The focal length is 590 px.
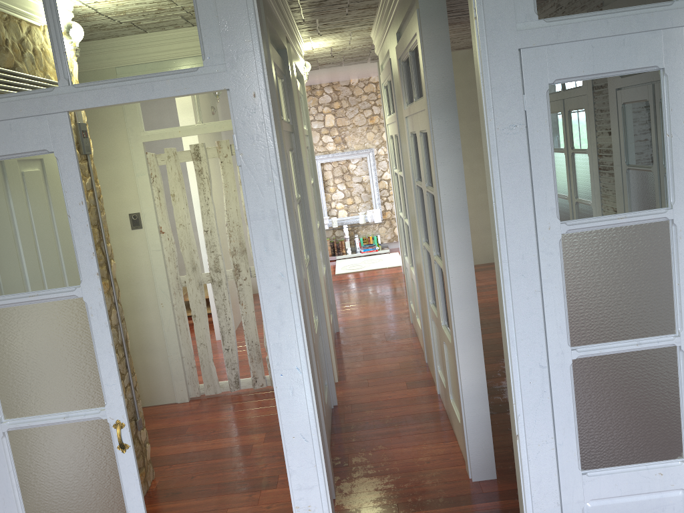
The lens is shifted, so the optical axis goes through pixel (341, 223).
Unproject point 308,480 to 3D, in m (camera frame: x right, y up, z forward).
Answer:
(-0.12, -0.88, 2.03)

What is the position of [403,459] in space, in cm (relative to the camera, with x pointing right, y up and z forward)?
(38, -145, 365)

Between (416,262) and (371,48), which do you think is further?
(371,48)

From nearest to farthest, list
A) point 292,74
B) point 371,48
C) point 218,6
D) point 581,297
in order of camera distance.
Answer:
point 218,6, point 581,297, point 292,74, point 371,48

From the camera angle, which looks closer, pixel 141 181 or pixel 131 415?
pixel 131 415

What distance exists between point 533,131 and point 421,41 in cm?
133

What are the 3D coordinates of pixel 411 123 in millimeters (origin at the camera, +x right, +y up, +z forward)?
(465, 667, 3940)

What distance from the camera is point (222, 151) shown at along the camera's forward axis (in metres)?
4.73

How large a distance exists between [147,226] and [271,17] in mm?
2192

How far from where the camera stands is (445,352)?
381cm

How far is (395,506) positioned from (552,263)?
192 centimetres

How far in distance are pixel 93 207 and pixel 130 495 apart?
1.89 m

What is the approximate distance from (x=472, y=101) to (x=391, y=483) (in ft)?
19.3

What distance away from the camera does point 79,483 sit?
6.78 feet

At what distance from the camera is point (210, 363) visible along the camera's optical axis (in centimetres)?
498

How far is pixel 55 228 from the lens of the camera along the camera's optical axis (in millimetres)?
1943

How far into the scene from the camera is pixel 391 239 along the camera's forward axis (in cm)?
1046

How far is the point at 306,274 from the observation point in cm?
386

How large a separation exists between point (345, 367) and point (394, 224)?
538cm

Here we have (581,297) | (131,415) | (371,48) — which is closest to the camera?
(581,297)

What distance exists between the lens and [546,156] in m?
1.89

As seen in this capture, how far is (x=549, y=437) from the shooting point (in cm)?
201

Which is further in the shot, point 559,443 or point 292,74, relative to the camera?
point 292,74
